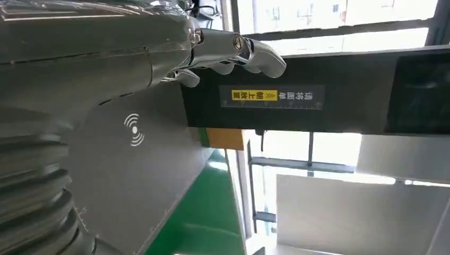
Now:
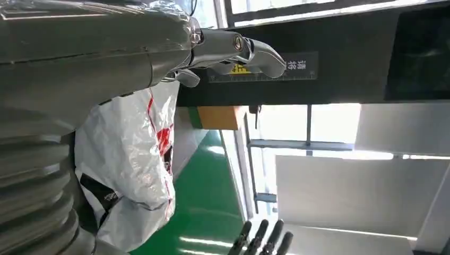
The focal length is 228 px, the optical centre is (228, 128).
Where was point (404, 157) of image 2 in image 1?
[406, 182]
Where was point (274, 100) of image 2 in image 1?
[280, 125]
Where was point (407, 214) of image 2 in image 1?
[409, 243]
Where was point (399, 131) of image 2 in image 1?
[401, 156]
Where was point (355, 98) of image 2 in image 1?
[357, 129]
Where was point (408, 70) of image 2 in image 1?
[406, 106]
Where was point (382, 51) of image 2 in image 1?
[383, 88]
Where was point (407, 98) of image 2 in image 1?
[405, 131]
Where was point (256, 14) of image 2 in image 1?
[262, 36]
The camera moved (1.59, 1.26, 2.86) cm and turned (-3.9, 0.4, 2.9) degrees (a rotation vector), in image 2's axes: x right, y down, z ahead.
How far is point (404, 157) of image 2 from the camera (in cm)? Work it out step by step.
In image 1: (406, 182)
Lens distortion: small
Corrected for the turn = (406, 182) rotated by (3.9, -0.4, -2.9) degrees = (403, 157)
Disparity in x = 403 - 404 = -1 px, too small to triangulate
Estimated depth ≈ 266.8 cm
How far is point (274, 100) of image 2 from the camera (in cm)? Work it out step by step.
In image 1: (280, 125)
Lens distortion: small
Corrected for the turn = (280, 125) rotated by (3.9, -0.4, -2.9) degrees = (278, 107)
Disparity in y = 107 - 100 = 7 px, too small to triangulate
Estimated depth ≈ 43.4 cm
